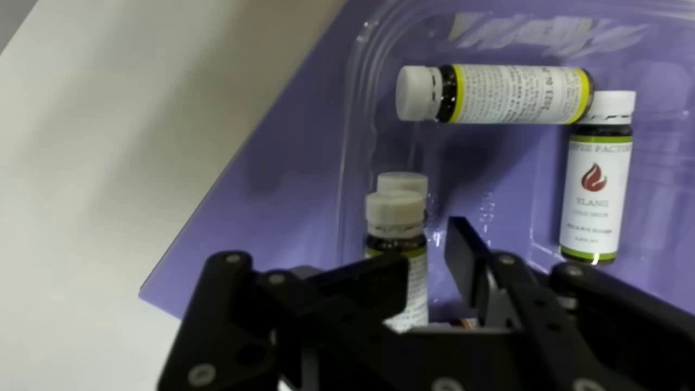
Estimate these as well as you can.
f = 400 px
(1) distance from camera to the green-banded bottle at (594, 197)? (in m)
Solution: The green-banded bottle at (594, 197) is at a depth of 0.184 meters.
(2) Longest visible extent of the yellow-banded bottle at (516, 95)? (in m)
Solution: The physical length of the yellow-banded bottle at (516, 95) comes to roughly 0.086 meters.
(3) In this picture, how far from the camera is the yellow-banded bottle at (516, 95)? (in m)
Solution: Along the camera's viewing axis, the yellow-banded bottle at (516, 95) is 0.164 meters out.
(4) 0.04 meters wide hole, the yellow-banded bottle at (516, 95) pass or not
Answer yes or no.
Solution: yes
